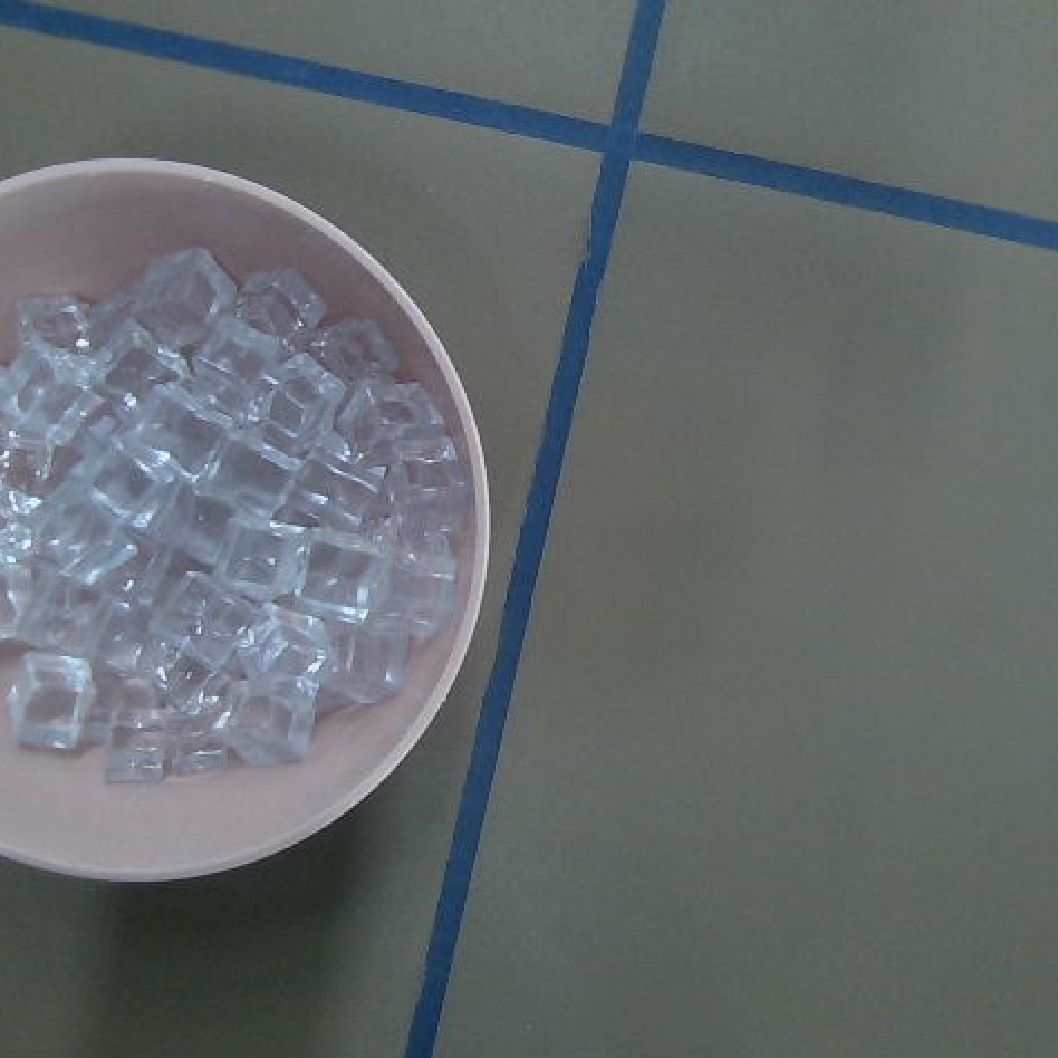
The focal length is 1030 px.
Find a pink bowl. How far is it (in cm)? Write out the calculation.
Location: (77, 228)
Edge pixels: (165, 161), (165, 878)
Apparent size = 878 - 161 = 717 px
Actual size ~ 20.0 cm
Depth = focal length * actual size / apparent size = 1030 * 20.0 / 717 = 28.7 cm
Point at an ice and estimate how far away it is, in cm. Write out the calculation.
Location: (52, 693)
Edge pixels: (46, 746), (55, 655)
Apparent size = sqrt((55 - 46)**2 + (746 - 655)**2) = 91 px
Actual size ~ 3.0 cm
Depth = focal length * actual size / apparent size = 1030 * 3.0 / 91 = 34.0 cm
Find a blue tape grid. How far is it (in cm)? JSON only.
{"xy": [617, 139], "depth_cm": 37.9}
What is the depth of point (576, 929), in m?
0.39
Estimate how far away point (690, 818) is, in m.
0.39
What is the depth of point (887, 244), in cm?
37.9
